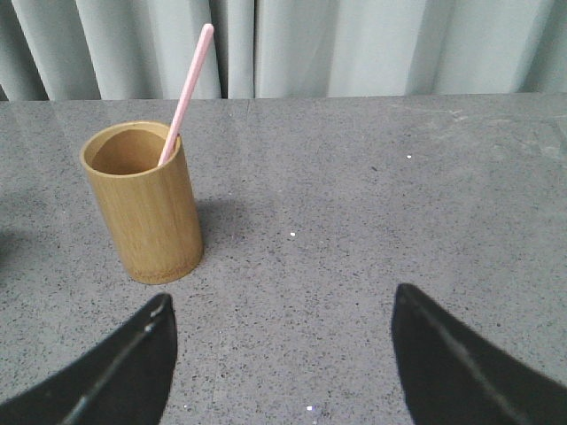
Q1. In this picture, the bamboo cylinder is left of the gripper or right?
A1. Left

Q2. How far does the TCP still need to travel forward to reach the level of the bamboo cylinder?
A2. Around 0.220 m

